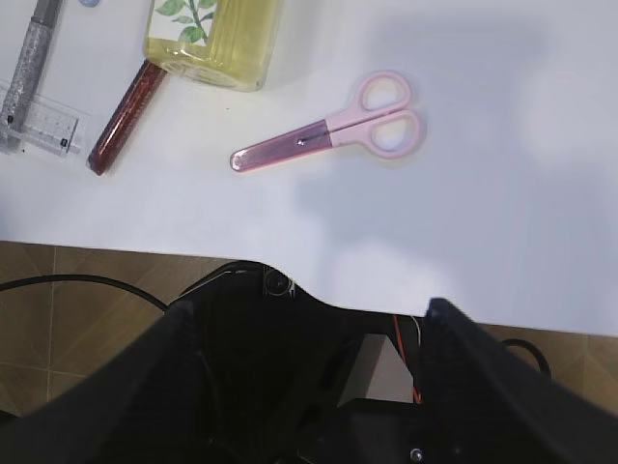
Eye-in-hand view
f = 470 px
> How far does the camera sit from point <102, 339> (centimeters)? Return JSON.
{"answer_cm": 123.3}
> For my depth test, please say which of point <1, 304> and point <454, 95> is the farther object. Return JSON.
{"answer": "point <1, 304>"}
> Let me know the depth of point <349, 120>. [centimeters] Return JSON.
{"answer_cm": 29.3}
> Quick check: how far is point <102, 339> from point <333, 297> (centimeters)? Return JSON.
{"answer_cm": 111.8}
